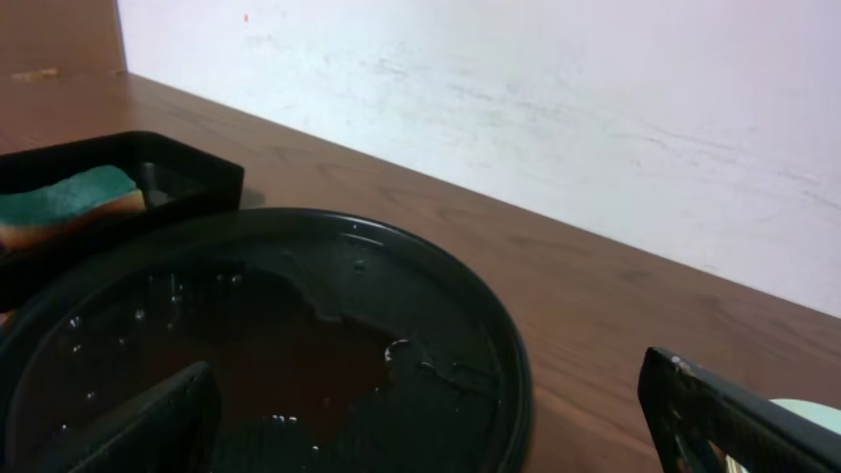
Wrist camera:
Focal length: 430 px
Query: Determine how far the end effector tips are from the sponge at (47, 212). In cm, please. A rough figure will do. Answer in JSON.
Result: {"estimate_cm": 43}
